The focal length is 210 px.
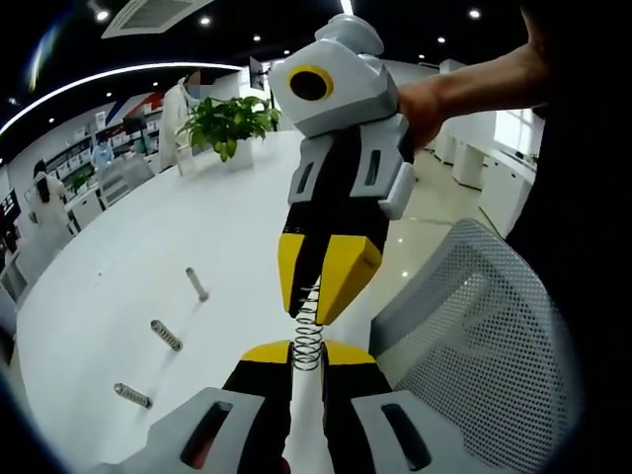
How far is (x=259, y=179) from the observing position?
66.4cm

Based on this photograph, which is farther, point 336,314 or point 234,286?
point 234,286

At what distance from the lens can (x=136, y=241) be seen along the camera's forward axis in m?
0.410

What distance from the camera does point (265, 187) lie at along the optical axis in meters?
0.597

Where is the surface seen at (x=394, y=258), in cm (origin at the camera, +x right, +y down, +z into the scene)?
(65.0, 9.1, 153.0)

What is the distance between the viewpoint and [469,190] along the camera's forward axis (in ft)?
8.770

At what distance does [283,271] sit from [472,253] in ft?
0.508

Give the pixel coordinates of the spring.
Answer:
(308, 331)

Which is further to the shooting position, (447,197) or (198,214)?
(447,197)

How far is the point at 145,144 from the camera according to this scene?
2.594 metres

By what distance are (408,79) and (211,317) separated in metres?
5.594

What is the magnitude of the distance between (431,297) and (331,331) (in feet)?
0.401

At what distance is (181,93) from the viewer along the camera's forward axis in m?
0.921

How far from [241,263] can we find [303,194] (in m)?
0.242

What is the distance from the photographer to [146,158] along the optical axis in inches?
85.24

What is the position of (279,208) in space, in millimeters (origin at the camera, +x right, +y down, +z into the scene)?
(-72, -89, 484)

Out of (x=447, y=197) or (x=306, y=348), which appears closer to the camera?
(x=306, y=348)

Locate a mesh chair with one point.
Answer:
(474, 327)

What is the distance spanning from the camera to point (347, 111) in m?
0.110
